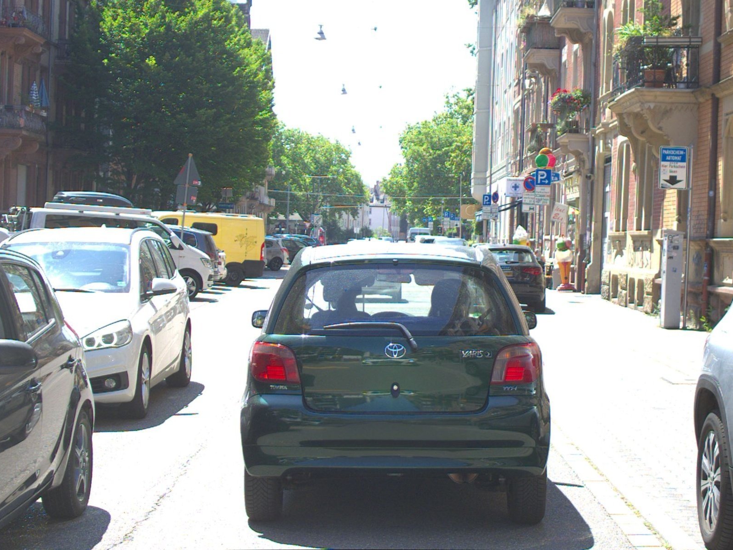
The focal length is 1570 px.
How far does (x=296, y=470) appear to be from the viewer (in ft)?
25.7

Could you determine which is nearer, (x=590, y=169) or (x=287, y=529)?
(x=287, y=529)

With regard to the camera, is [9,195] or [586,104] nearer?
[586,104]

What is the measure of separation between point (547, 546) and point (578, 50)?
151ft

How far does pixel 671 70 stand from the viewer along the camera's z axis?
28592 millimetres

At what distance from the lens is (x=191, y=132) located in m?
64.6

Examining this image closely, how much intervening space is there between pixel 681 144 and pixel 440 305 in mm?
22887

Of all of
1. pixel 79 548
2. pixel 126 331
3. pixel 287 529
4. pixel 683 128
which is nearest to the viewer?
pixel 79 548

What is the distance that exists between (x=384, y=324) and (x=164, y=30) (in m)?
53.4

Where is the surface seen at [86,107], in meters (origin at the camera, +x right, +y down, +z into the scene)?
(-12.47, -7.40, 69.83)

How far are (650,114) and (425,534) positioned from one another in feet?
76.6

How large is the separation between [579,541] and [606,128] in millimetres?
35479

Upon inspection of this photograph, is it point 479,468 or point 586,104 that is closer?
point 479,468

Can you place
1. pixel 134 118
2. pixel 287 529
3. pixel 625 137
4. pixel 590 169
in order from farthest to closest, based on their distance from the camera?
pixel 134 118
pixel 590 169
pixel 625 137
pixel 287 529

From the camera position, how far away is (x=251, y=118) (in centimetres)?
6438

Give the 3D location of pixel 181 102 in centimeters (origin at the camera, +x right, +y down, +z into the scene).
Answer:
(-762, -703, 6458)

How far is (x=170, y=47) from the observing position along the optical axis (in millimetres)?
61426

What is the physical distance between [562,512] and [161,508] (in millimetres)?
2262

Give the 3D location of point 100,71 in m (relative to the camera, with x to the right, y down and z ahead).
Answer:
(-10.63, -8.08, 62.66)

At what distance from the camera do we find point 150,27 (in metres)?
61.0

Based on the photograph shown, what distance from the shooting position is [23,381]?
7.09 meters

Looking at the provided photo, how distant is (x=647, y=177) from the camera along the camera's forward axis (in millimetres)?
35971

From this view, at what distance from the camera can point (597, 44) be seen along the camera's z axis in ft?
154
